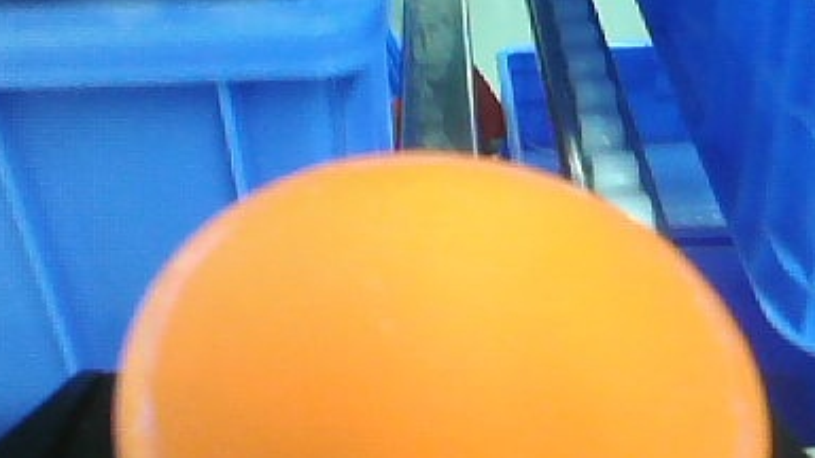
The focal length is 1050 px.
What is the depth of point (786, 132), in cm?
37.6
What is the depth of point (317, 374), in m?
0.076
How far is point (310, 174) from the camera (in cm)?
9.3
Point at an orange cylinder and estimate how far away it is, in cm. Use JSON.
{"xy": [442, 427], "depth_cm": 7.3}
